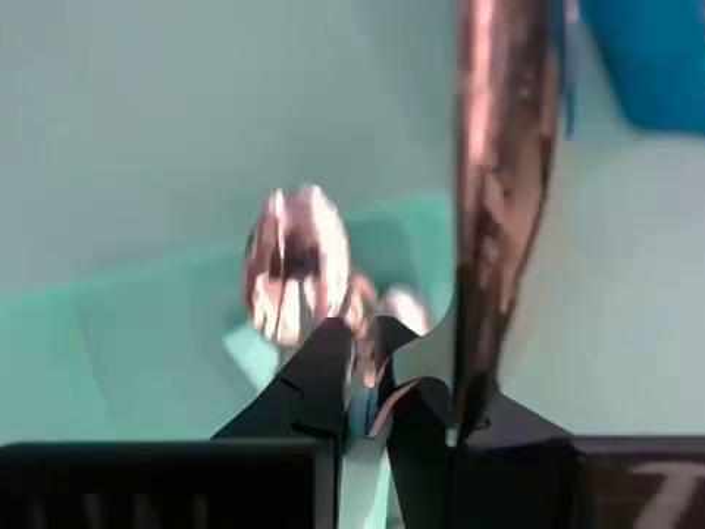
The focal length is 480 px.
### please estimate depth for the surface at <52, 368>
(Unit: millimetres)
about 229 millimetres

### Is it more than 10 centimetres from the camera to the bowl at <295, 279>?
yes

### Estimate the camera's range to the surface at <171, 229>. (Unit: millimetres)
about 226 millimetres

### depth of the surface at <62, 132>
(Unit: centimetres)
about 21.3 centimetres

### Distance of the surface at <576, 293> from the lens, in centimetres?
about 25.8 centimetres

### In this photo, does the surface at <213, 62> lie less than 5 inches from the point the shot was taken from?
no

